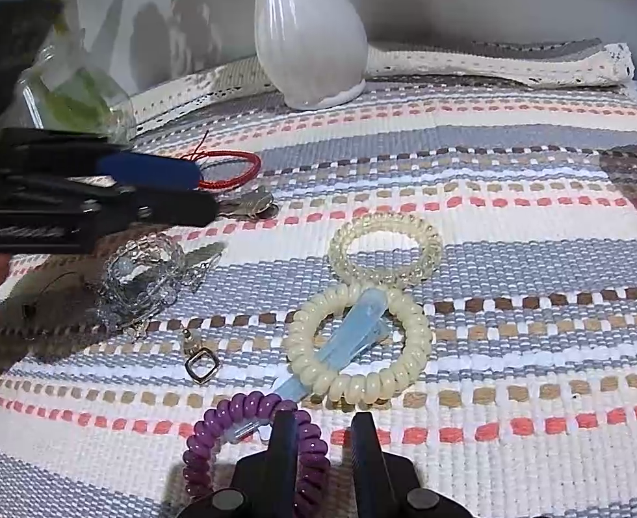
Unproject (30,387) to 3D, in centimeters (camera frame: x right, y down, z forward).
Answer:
(-17.0, 6.8, 18.1)

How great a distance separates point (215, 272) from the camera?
8.12 inches

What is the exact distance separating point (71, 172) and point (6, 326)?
0.482 feet

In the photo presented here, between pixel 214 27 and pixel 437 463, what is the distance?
470mm

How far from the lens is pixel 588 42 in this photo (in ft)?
0.99

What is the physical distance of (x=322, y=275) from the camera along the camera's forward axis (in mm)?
186

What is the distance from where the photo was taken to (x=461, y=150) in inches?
9.29

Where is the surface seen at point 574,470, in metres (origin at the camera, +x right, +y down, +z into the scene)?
(0.085, 0.065, 0.097)

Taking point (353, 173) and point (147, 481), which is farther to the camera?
point (353, 173)

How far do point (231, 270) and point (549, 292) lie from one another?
0.15 metres

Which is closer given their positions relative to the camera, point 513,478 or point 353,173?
point 513,478

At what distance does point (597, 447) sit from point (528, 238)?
0.10 m

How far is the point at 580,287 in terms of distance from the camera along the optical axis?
14.6 cm

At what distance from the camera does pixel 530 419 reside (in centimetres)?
11.3

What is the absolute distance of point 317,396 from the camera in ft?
0.46

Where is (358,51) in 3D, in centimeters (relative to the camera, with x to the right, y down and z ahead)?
(3.2, -17.3, 29.8)

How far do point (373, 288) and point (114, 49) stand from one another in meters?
0.48

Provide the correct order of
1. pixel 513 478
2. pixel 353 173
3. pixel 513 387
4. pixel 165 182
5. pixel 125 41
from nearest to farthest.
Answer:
pixel 513 478, pixel 513 387, pixel 165 182, pixel 353 173, pixel 125 41

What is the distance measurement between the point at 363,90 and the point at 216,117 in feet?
0.49

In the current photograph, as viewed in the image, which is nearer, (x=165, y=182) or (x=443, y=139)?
(x=165, y=182)

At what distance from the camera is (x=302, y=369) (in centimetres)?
13.5

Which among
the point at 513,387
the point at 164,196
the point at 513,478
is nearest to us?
the point at 513,478

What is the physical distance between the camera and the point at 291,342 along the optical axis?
0.469 feet
